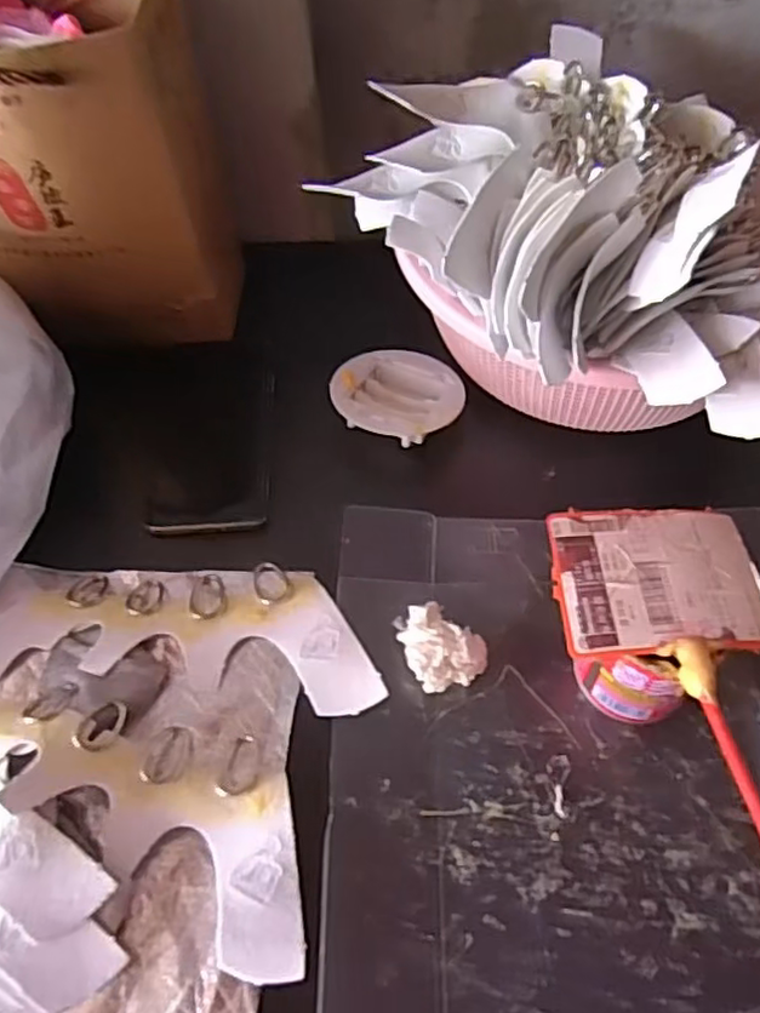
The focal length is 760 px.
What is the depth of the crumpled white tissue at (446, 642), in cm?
41.2
